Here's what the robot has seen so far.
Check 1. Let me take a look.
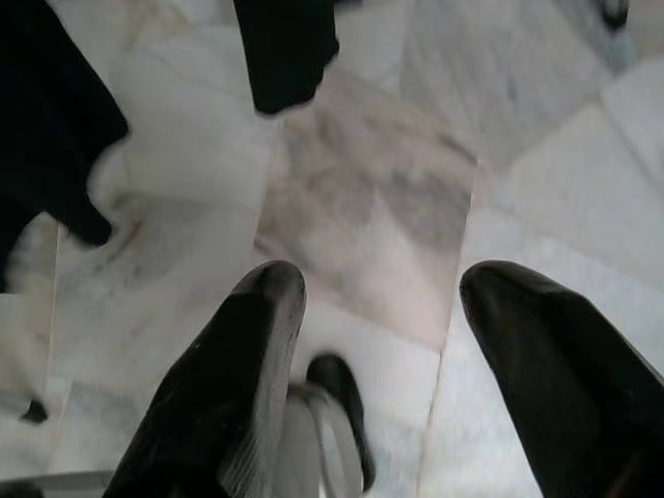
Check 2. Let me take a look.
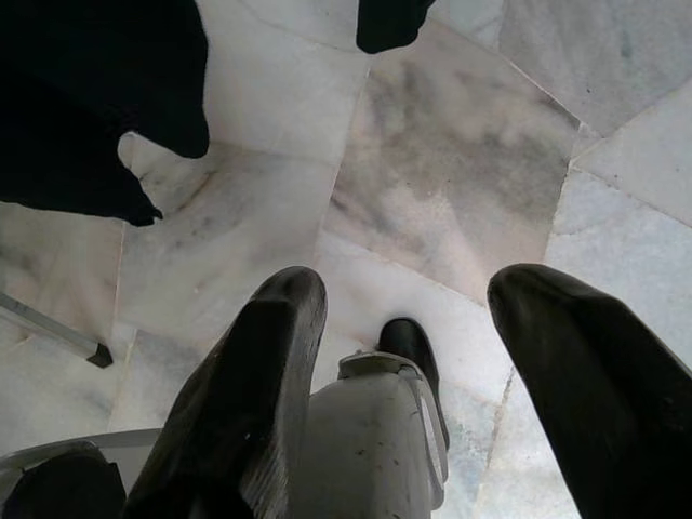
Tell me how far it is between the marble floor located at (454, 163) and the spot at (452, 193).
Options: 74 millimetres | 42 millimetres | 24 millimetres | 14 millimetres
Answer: 42 millimetres
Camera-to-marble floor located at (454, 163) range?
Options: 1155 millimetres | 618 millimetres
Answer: 618 millimetres
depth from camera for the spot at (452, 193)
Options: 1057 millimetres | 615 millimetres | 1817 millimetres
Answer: 615 millimetres
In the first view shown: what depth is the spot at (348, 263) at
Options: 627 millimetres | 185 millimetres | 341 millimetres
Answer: 627 millimetres
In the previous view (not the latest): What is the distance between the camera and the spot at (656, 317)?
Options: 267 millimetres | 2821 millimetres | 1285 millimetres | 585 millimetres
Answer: 585 millimetres
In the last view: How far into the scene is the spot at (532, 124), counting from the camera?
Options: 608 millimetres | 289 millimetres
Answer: 608 millimetres
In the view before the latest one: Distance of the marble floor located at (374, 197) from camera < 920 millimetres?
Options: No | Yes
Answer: Yes
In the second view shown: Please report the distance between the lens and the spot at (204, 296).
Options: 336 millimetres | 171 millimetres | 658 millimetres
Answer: 658 millimetres
